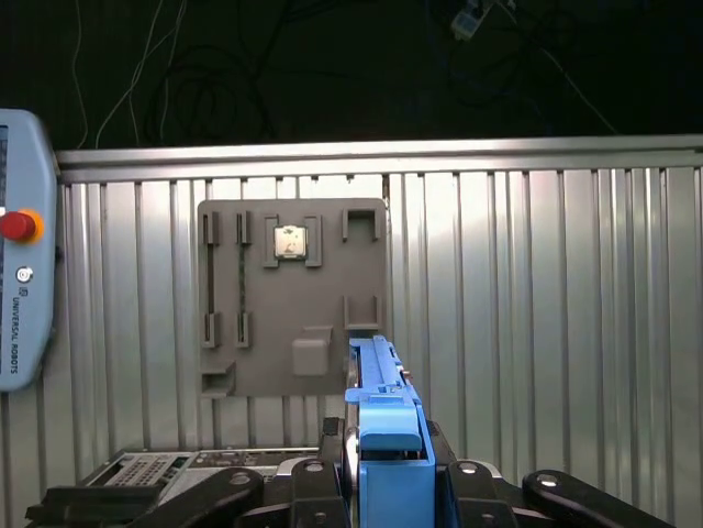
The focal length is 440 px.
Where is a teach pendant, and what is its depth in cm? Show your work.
Location: (22, 253)
Opposite edges: (28, 112), (28, 383)
Size in the image = 383 − 112 = 271 px
Actual size ≈ 28.3 cm
Distance from the camera = focal length × actual size ÷ size in the image = 440 × 28.3 ÷ 271 = 45.9 cm
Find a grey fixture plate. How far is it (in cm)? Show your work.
Location: (290, 297)
Opposite edges: (291, 199), (294, 395)
Size in the image = √((294 − 291)² + (395 − 199)²) = 196 px
Actual size ≈ 21.5 cm
Distance from the camera = focal length × actual size ÷ size in the image = 440 × 21.5 ÷ 196 = 48.3 cm
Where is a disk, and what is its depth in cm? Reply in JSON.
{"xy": [383, 424], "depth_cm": 11.8}
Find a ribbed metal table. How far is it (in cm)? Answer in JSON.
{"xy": [549, 309], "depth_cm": 49.0}
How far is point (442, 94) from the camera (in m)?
1.324
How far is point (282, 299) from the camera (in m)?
0.477
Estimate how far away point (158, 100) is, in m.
1.307
